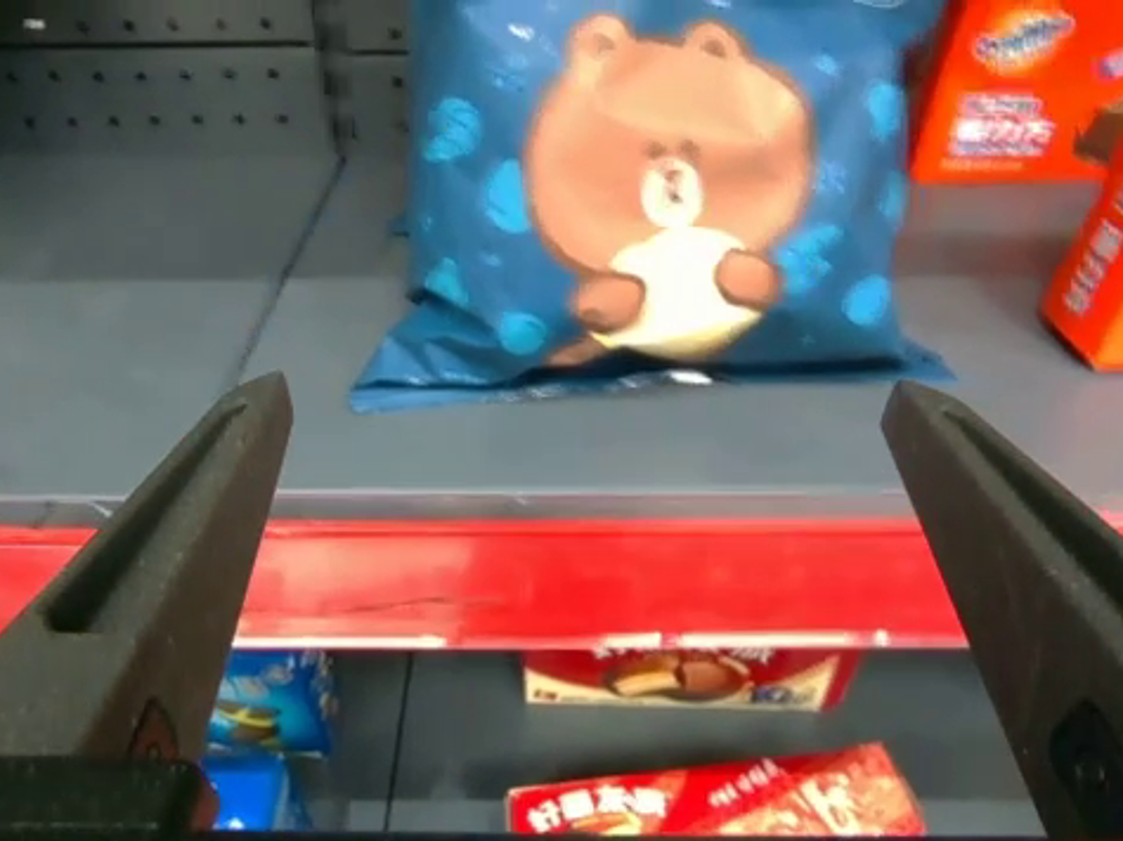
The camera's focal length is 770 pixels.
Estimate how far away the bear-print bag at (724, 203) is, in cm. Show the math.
True size ≈ 16.4 cm
Endpoints: (411, 205), (905, 202)
Size in the image = sqrt((905 - 411)^2 + (205 - 202)^2) = 494 px
Depth = focal length * true size / size in the image = 770 * 16.4 / 494 = 25.6 cm
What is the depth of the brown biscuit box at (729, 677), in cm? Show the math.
True size ≈ 26.4 cm
Endpoints: (525, 672), (846, 681)
Size in the image = sqrt((846 - 525)^2 + (681 - 672)^2) = 321 px
Depth = focal length * true size / size in the image = 770 * 26.4 / 321 = 63.3 cm
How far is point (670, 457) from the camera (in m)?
0.255
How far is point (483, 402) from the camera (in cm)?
27.7
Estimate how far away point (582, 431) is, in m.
0.265
